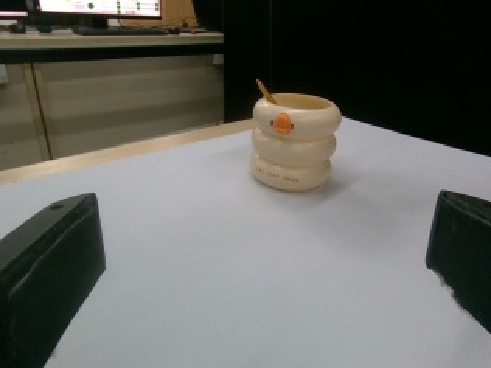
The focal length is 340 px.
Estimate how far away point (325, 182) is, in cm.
42.8
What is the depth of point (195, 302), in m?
0.24
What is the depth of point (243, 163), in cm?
46.9
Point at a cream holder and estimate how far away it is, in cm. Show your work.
Pixel: (294, 142)
Endpoints: (252, 139), (334, 144)
Span in the image = sqrt((334 - 252)**2 + (144 - 139)**2) = 82 px
Actual span ~ 9.5 cm
Distance = focal length * actual span / span in the image = 340 * 9.5 / 82 = 39.4 cm
